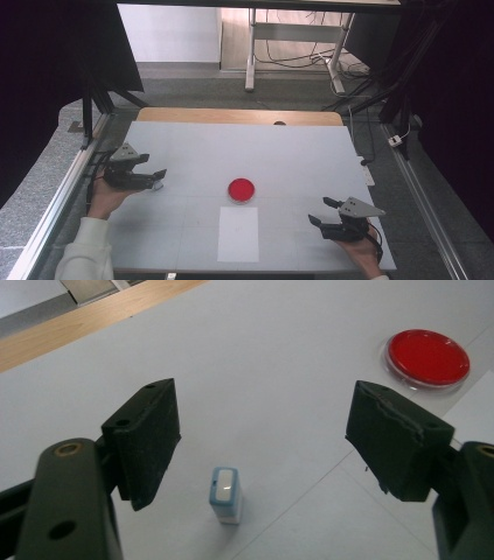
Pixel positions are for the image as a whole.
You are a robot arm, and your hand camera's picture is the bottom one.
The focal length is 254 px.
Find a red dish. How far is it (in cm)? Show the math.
Pixel: (428, 357)
Endpoints: (386, 359), (468, 359)
Apparent span = 468 - 386 = 82 px
Actual span ≈ 7.9 cm
Depth = focal length × actual span / apparent span = 254 × 7.9 / 82 = 24.5 cm
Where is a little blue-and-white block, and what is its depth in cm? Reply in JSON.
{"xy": [226, 494], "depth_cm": 14.0}
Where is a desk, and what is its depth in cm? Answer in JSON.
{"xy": [262, 355], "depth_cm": 27.7}
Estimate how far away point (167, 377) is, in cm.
26.3
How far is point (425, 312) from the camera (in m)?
0.313
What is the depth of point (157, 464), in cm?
9.0
